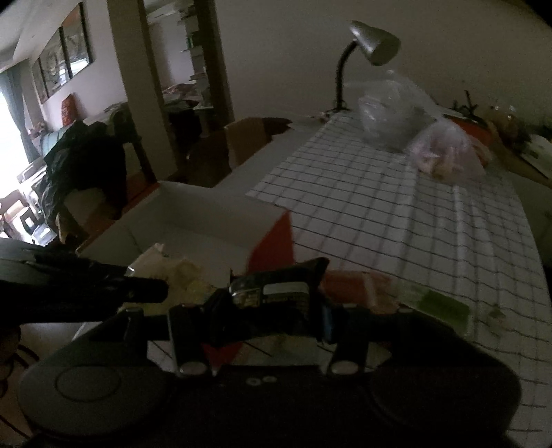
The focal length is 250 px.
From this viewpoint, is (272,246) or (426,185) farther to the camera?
(426,185)

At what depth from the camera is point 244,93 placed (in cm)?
120.9

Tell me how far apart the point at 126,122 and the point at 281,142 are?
1571 mm

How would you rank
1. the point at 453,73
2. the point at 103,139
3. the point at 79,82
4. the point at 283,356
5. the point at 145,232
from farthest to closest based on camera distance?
the point at 79,82, the point at 103,139, the point at 453,73, the point at 145,232, the point at 283,356

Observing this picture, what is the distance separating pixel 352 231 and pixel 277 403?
16.86 inches

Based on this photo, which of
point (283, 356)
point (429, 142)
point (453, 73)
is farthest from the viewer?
point (453, 73)

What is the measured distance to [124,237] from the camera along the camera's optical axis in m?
0.41

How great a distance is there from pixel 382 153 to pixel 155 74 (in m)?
2.04

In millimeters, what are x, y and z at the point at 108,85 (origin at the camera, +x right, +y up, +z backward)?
(-1365, 1253, -1581)

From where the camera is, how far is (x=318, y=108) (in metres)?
1.08

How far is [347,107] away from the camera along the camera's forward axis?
0.93 m

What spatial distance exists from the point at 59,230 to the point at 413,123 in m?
2.10

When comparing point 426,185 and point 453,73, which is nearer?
point 426,185

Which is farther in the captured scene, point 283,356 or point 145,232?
point 145,232

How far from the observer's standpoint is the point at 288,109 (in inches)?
45.37

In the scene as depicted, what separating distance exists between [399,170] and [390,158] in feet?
0.25

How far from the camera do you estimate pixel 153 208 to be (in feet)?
1.49

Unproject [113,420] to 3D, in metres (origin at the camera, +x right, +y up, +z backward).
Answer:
(-0.031, -0.036, -0.033)

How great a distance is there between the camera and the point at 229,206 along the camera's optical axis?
0.39 m

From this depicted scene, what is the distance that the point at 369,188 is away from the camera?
0.55m

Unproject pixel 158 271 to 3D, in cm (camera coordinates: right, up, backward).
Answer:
(-9.1, -3.0, -19.2)

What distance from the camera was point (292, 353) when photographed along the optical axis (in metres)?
0.29

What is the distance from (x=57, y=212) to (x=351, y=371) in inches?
75.95
